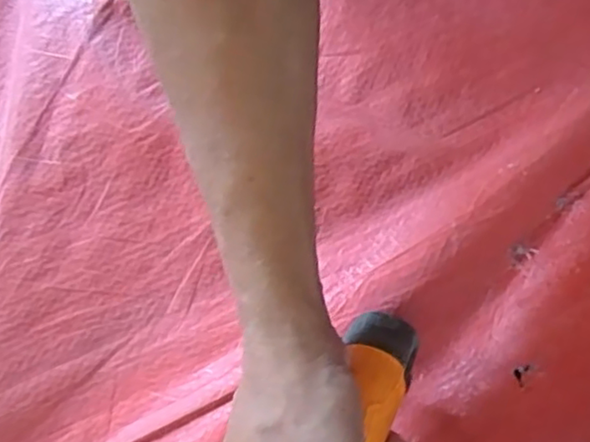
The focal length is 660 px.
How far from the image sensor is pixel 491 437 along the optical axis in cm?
42.2

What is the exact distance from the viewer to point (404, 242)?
463 millimetres

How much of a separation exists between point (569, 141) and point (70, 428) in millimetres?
407

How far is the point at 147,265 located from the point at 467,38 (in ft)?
0.963

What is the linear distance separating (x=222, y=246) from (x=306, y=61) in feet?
0.337

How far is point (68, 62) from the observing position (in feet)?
1.628

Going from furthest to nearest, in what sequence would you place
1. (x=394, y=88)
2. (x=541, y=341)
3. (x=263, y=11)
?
(x=394, y=88), (x=541, y=341), (x=263, y=11)

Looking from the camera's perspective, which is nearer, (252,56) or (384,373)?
(252,56)

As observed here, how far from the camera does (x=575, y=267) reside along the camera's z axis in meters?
0.442

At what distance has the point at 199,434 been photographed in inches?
17.27

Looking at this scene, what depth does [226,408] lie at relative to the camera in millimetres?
443

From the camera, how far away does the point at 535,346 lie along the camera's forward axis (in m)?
0.430

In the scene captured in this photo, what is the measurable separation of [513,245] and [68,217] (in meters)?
0.320

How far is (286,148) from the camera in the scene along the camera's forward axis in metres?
0.327

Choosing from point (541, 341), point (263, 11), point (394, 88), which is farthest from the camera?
point (394, 88)

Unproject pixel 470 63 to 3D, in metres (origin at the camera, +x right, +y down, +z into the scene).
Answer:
(0.136, -0.121, 0.497)

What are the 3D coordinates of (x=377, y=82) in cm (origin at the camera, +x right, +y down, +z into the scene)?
(6.4, -10.6, 49.9)

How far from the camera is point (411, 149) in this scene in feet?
1.596

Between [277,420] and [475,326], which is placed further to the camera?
[475,326]

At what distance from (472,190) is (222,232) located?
217 millimetres

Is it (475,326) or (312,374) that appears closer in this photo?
(312,374)

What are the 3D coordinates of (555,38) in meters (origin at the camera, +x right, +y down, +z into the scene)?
(0.202, -0.142, 0.496)

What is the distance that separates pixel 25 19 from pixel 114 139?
0.433 ft
